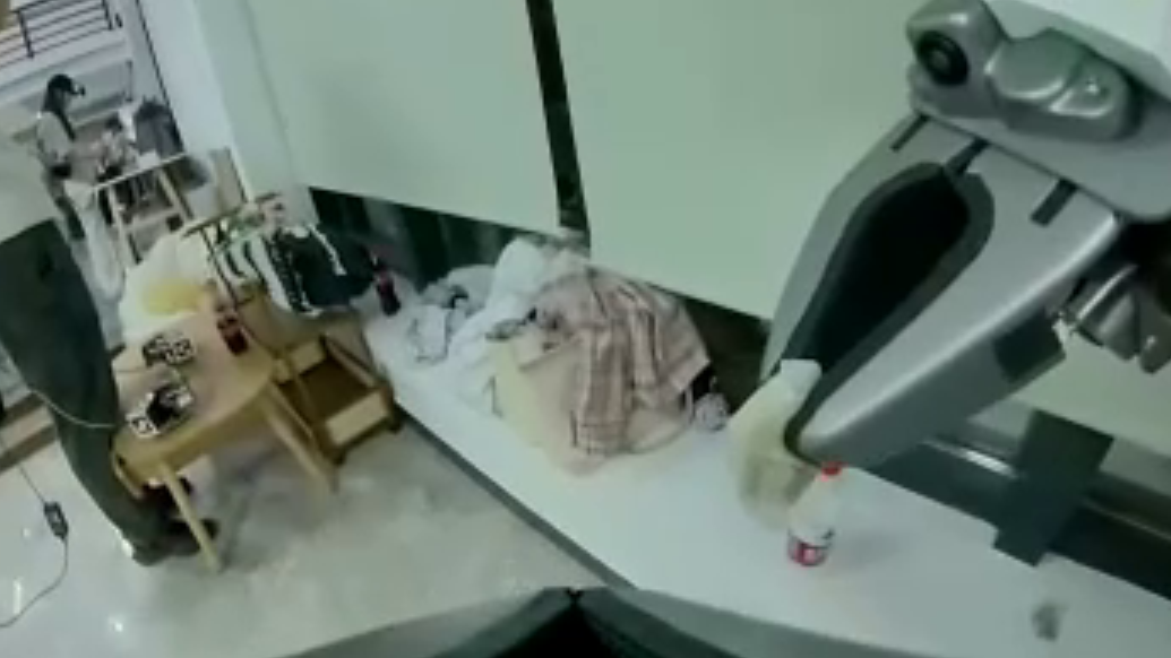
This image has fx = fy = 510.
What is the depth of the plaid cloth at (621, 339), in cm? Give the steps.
True size ≈ 25.5 cm
Edge pixels: (600, 272), (643, 407)
Size in pixels = √((643 - 600)² + (407 - 272)²) = 142 px
Depth = focal length · true size / size in pixels = 510 · 25.5 / 142 = 91.6 cm
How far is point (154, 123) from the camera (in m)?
4.773
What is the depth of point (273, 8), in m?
1.534
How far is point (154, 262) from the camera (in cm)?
250.2
